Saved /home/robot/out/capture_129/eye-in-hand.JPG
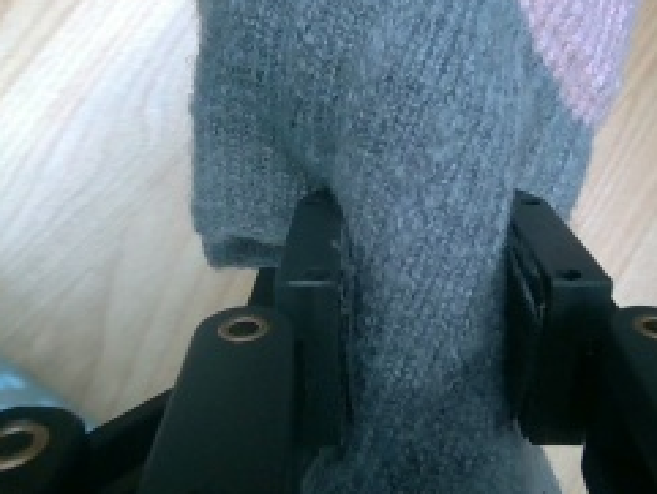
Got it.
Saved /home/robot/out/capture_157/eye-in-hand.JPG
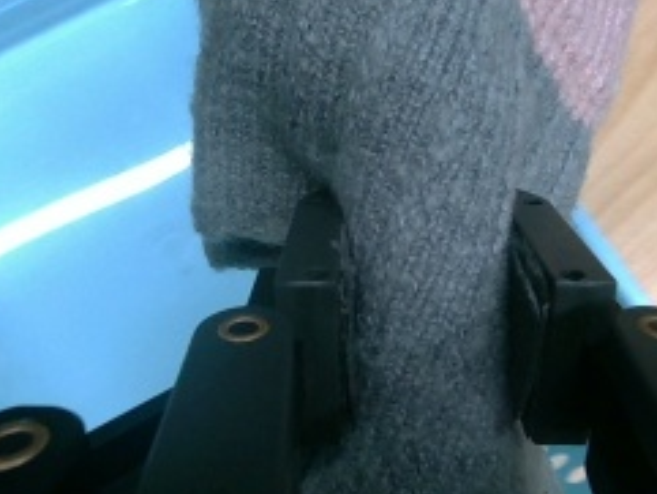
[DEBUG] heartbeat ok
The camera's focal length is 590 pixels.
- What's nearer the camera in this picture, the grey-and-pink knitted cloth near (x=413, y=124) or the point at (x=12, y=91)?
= grey-and-pink knitted cloth near (x=413, y=124)
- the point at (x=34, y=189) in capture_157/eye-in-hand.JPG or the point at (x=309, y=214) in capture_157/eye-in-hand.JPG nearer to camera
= point at (x=309, y=214) in capture_157/eye-in-hand.JPG
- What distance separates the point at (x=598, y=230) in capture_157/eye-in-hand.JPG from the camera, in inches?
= 10.0
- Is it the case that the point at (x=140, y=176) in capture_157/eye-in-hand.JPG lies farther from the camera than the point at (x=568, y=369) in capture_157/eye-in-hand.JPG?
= yes
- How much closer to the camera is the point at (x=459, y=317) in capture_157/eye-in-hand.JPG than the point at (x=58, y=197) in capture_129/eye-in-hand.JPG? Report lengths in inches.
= 5.8
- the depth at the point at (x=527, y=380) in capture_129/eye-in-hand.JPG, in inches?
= 3.2
